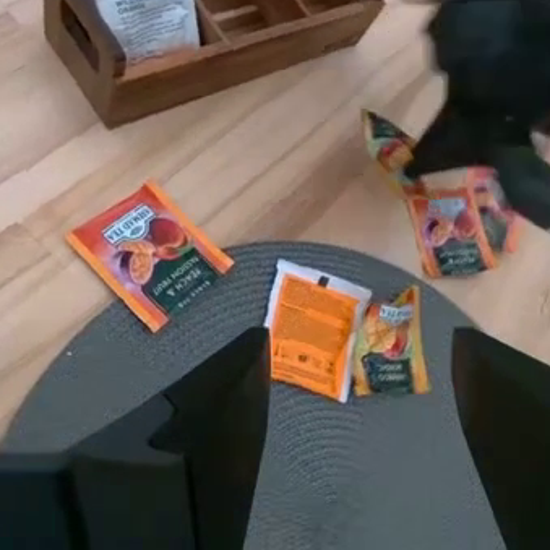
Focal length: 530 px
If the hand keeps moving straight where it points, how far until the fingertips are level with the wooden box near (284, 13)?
13.4 in.
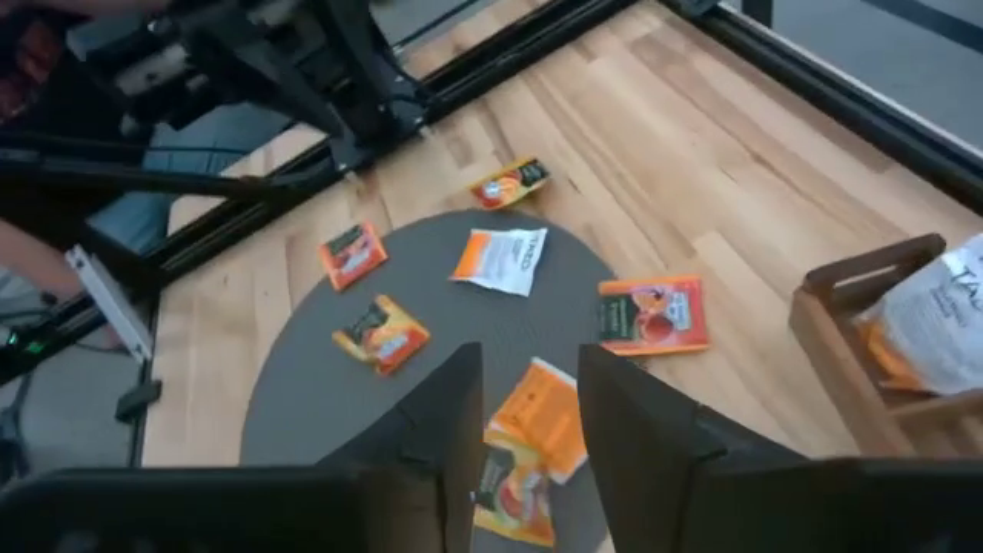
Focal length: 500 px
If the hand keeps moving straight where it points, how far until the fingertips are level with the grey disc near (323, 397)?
11.5 in.
